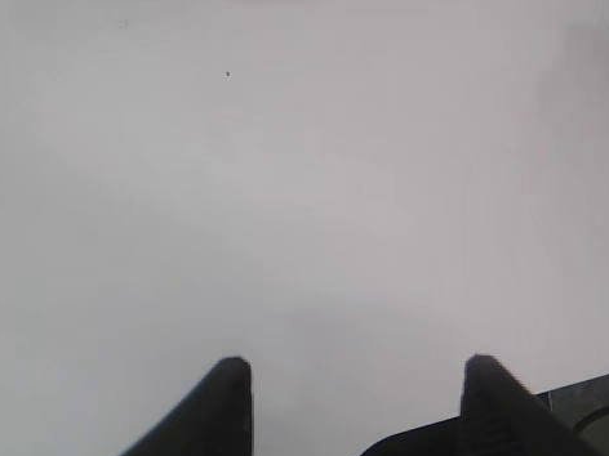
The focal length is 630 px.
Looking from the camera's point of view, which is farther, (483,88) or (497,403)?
(483,88)

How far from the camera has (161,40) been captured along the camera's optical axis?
1.153ft

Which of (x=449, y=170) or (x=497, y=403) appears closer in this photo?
(x=497, y=403)

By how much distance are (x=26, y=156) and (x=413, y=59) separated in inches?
8.62

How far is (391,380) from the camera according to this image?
1.242 feet

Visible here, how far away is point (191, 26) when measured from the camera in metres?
0.354

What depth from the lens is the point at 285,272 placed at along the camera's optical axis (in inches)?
14.42

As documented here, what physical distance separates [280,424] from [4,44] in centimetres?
25.3

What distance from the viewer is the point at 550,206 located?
15.28 inches

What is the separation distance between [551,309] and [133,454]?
354 millimetres

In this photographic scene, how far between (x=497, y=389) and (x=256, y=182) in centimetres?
27.3

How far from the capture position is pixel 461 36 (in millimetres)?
375

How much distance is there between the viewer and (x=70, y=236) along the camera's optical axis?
34.9cm

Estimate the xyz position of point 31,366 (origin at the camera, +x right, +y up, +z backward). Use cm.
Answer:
(-14.4, -7.4, -34.9)

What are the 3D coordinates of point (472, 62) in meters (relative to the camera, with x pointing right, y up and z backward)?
(0.101, 0.099, -0.377)

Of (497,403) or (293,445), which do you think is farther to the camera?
(293,445)

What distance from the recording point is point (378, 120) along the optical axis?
37.0 centimetres

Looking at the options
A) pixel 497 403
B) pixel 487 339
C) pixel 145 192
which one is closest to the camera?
pixel 497 403

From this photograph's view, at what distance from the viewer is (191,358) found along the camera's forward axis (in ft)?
1.184

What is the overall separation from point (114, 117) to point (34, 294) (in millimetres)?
103

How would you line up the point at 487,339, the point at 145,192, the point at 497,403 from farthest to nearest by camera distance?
the point at 487,339 → the point at 145,192 → the point at 497,403

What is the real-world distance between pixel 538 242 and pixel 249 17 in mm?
219

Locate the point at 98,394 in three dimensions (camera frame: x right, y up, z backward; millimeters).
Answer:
(-111, -91, -355)
